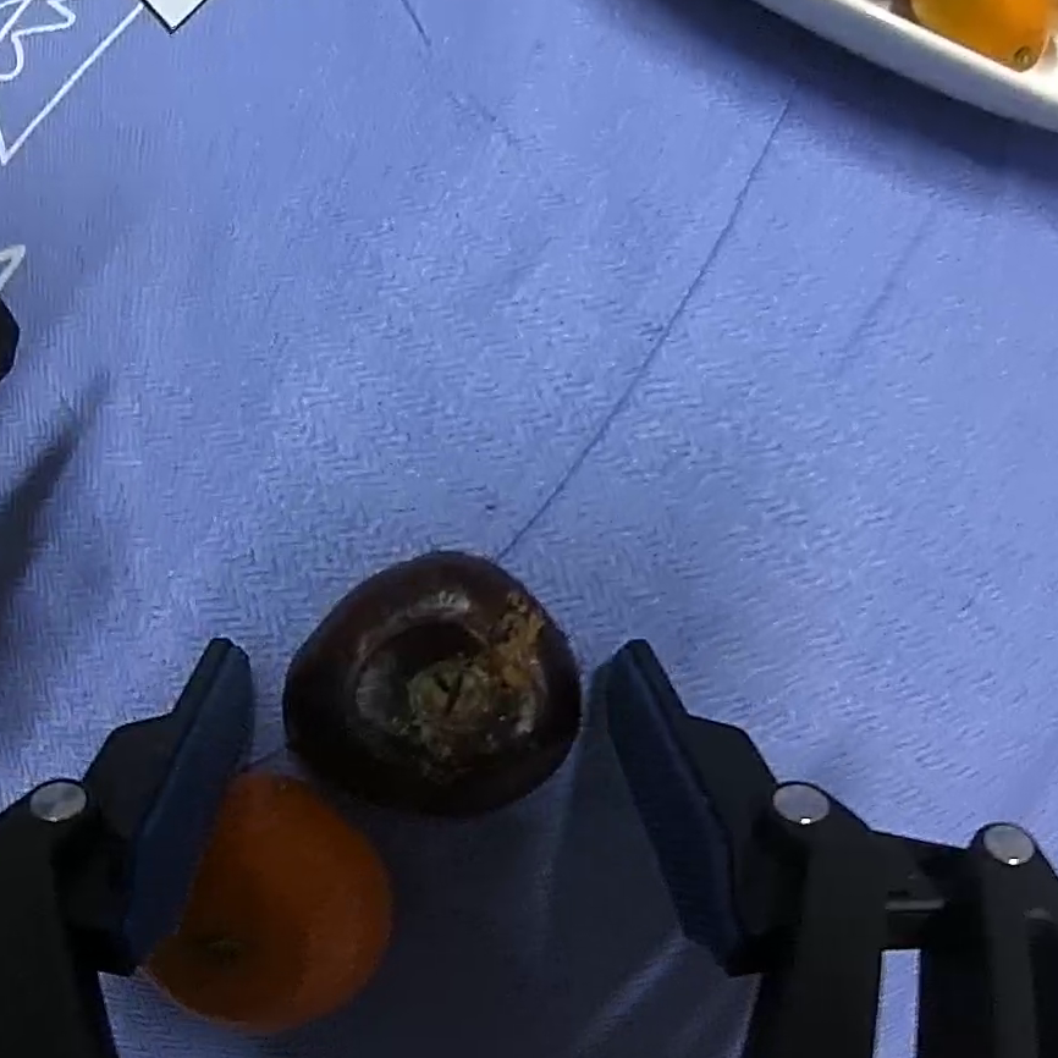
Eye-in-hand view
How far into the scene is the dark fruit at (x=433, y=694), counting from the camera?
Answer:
11.1 centimeters
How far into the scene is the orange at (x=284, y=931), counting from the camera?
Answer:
9.4 centimeters
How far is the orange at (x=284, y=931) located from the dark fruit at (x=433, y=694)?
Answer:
4.4 centimeters
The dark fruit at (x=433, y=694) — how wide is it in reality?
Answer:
4.3 centimeters
